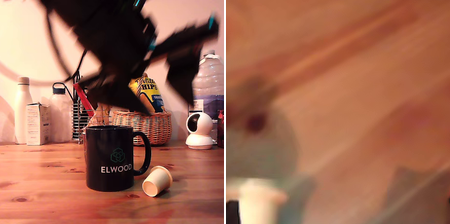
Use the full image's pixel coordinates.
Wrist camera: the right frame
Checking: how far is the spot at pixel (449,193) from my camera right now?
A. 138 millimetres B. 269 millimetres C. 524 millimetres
B
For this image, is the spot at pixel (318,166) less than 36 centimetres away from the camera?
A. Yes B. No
A
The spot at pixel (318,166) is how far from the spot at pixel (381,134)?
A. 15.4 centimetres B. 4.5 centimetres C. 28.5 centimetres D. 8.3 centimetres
B
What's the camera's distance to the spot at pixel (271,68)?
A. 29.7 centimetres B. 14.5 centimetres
A
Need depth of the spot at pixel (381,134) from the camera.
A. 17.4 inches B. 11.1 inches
B
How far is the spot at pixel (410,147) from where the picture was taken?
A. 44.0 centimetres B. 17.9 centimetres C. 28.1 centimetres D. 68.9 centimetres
C
